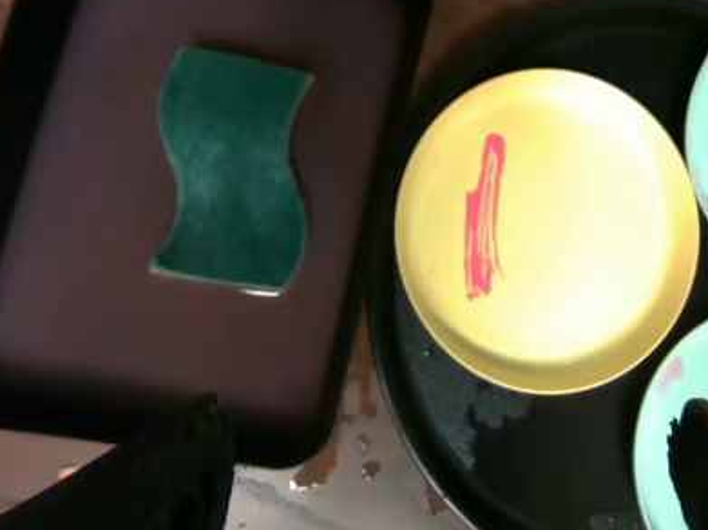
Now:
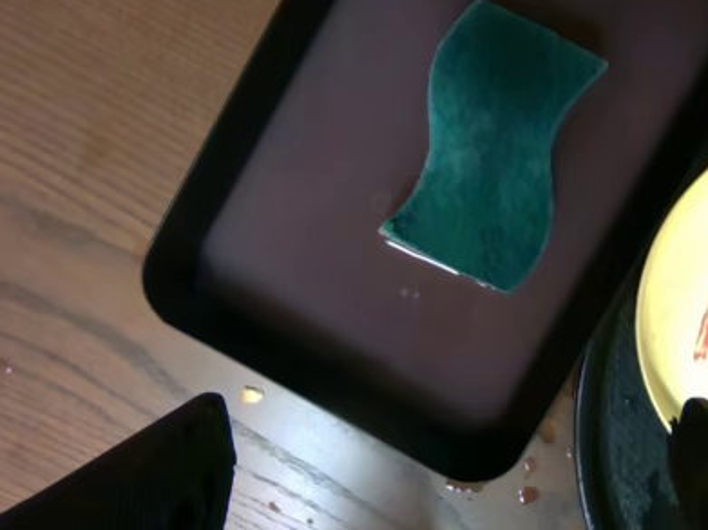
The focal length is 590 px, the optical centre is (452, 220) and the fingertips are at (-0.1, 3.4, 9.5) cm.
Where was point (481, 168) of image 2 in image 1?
[225, 188]
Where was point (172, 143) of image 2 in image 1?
out of view
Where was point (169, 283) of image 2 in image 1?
out of view
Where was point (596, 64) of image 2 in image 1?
[303, 77]
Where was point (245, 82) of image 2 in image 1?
out of view
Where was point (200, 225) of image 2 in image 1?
out of view
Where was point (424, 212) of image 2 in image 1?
[185, 240]
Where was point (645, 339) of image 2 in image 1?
[420, 294]
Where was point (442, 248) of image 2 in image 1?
[211, 267]
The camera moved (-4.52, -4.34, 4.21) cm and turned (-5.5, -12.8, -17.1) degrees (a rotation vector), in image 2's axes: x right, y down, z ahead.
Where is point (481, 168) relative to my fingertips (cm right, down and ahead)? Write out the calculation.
In image 1: (225, 188)
Lens distortion: small
Corrected for the turn = (225, 188) rotated by (5.5, 12.8, 17.1) degrees = (389, 91)
Disparity in x = 389 - 481 = -92 px
Pixels from centre = 389 - 452 = -63 px
Depth = (focal length * move right - pixels from centre * move ahead) / disparity = (590 * (-4.52) - (-63) * 4.21) / (-92) = (-2666.8 - (-265.23)) / (-92) = -2401.57 / (-92) = 26.1 cm
Right of the camera = (x - centre x) * depth / focal length = (481 - 452) * 26.1 / 590 = 1.3 cm
Down from the camera = (y - centre y) * depth / focal length = (168 - 220) * 26.1 / 590 = -2.3 cm
Offset = (right, down, depth) - fingertips = (1.3, -2.3, 26.1) - (-0.1, 3.4, 9.5) = (1.4, -5.7, 16.6) cm
If I closed now, would that point be between the fingertips? no
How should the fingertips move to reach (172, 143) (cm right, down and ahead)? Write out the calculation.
In image 1: out of view, so can't triangulate
Depth ~ 29.0 cm
Right of the camera = (x - centre x) * depth / focal length = (172 - 452) * 29.0 / 590 = -13.8 cm
Down from the camera = (y - centre y) * depth / focal length = (143 - 220) * 29.0 / 590 = -3.8 cm
Offset = (right, down, depth) - fingertips = (-13.8, -3.8, 29.0) - (-0.1, 3.4, 9.5) = (-13.7, -7.2, 19.5) cm
If I closed now, would that point be between the fingertips? no
